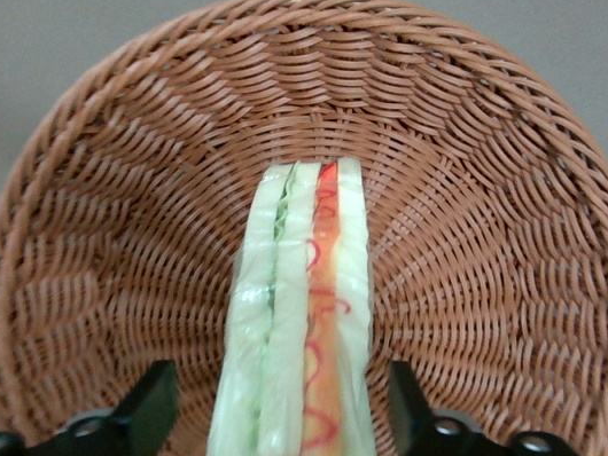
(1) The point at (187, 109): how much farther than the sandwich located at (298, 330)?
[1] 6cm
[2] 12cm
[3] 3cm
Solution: [1] 6cm
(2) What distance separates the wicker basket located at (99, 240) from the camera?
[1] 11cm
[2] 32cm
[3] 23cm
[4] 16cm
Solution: [3] 23cm
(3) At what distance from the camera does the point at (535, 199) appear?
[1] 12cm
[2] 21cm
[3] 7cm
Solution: [2] 21cm
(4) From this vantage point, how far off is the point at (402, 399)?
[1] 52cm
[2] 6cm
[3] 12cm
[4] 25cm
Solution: [3] 12cm
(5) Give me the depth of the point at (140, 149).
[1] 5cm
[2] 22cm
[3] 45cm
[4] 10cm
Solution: [2] 22cm
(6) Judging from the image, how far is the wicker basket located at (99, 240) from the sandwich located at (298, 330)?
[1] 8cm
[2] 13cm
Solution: [2] 13cm
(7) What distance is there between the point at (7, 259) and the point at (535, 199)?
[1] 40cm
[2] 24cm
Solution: [2] 24cm
